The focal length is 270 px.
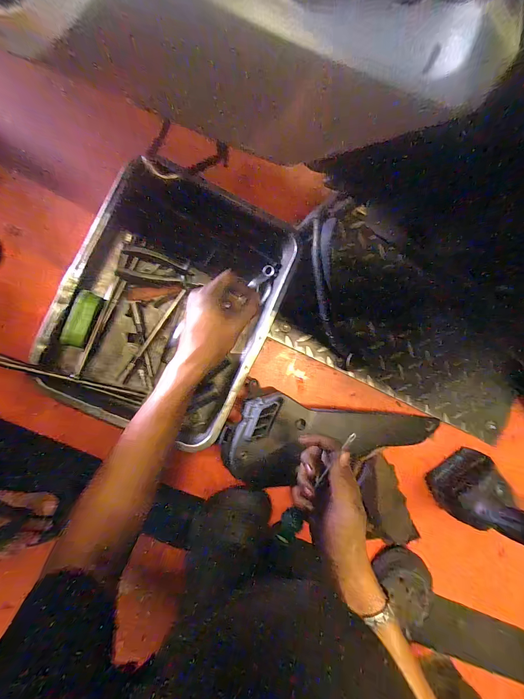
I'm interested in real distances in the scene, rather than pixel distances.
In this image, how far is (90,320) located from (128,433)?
0.18m

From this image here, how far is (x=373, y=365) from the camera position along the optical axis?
1.654ft

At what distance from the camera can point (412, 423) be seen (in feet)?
1.64

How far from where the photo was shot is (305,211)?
0.44m

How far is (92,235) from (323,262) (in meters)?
0.35

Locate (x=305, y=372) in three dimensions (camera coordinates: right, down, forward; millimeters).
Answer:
(77, 40, 490)

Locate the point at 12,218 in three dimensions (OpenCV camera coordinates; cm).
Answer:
(-47.7, -25.1, 52.4)

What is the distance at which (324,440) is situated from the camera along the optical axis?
1.044ft

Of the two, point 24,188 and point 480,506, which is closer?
point 480,506

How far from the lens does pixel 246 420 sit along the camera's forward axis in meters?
0.42

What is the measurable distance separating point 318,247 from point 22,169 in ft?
2.01

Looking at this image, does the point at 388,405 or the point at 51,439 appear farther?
the point at 388,405

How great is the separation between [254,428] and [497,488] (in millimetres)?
409

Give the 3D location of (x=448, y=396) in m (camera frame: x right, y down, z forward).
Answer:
(0.354, 0.090, 0.521)

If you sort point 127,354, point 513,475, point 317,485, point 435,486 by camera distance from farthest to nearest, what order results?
point 513,475, point 435,486, point 127,354, point 317,485

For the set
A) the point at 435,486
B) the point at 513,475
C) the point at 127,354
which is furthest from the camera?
the point at 513,475

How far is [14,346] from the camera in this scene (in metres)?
0.52

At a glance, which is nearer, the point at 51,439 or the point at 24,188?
the point at 51,439

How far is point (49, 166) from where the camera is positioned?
603 millimetres

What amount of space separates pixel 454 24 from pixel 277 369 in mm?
422

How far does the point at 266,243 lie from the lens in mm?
465

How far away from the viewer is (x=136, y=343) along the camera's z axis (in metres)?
0.43

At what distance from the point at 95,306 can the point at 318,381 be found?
373 millimetres
